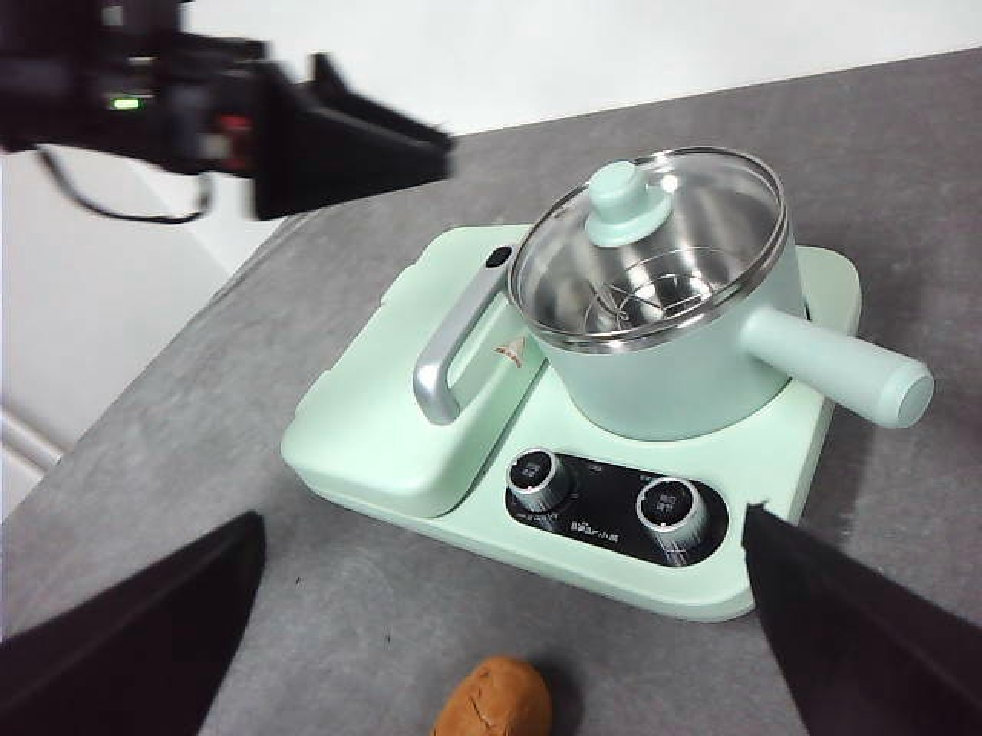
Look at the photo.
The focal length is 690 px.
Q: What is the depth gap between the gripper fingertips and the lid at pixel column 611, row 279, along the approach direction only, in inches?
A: 11.5in forward.
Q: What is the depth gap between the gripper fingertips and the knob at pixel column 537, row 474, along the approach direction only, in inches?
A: 9.5in forward.
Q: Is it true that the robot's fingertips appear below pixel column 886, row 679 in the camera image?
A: No.
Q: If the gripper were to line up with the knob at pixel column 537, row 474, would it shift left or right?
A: Should be right.
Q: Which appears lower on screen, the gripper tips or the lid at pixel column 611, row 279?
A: The gripper tips are lower in the picture.
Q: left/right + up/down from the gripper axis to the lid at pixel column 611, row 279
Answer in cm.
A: It's 6.3cm right and 2.7cm down in the gripper's frame.
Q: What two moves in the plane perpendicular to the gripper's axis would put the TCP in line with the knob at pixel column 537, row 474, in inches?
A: It's 0.8in right and 5.1in down.
